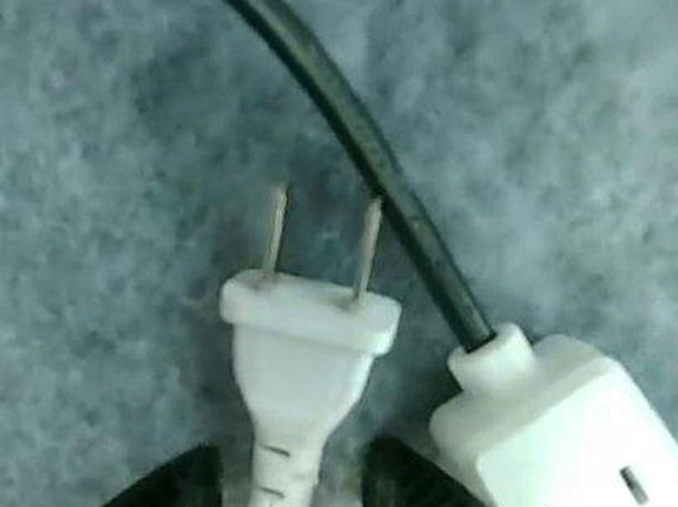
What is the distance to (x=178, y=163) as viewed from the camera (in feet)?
0.342

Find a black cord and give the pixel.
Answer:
[329,90]

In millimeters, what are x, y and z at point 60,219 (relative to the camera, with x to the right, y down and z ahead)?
(-39, -5, 104)

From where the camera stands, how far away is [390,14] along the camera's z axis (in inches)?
4.07

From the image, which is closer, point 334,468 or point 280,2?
point 280,2

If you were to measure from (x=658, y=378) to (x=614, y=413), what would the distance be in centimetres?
2.4

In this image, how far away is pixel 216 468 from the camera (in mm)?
111

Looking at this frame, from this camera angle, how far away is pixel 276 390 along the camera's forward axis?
3.85 inches

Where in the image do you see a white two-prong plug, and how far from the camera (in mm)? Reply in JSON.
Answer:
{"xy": [304, 362], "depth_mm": 97}

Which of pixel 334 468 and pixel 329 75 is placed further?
pixel 334 468

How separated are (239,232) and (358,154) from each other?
22 millimetres

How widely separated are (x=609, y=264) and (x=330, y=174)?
0.044 meters

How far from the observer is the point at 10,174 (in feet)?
0.333

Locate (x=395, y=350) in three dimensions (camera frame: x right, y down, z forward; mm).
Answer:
(9, 15, 114)

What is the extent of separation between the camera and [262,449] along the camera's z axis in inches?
4.04

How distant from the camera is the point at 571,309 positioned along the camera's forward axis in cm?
11.6

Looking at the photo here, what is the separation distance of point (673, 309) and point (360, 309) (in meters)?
0.054

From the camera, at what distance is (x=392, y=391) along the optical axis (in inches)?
4.56

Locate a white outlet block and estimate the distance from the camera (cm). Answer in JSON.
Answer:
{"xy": [594, 486], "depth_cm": 10.1}
